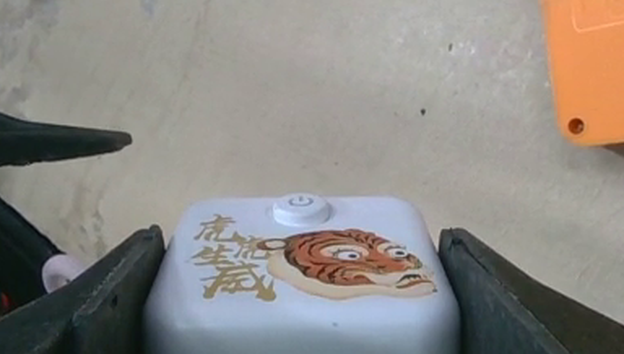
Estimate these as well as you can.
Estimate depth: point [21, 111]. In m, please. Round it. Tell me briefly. The distance between the lens and point [21, 111] is 0.52 m.
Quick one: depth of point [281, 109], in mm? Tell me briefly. The depth of point [281, 109] is 372 mm.
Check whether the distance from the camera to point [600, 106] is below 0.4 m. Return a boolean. True
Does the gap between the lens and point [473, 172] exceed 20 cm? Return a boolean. True
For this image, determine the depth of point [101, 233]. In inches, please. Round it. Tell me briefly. Point [101, 233] appears at a camera distance of 18 in.
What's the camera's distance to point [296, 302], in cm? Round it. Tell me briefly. Point [296, 302] is at a depth of 11 cm.
